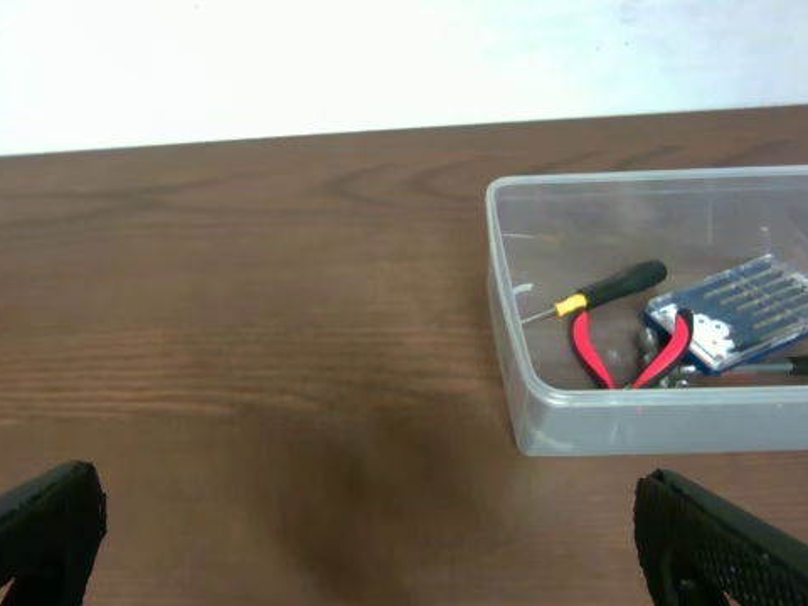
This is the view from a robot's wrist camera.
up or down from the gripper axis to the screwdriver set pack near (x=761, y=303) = down
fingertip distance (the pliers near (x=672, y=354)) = 34 centimetres
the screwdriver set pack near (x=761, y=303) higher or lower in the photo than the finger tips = higher
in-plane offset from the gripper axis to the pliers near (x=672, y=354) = 21 centimetres right, then 12 centimetres down
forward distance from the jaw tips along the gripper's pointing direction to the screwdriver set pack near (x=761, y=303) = 31 centimetres
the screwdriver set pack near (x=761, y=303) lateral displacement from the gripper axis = 30 centimetres right
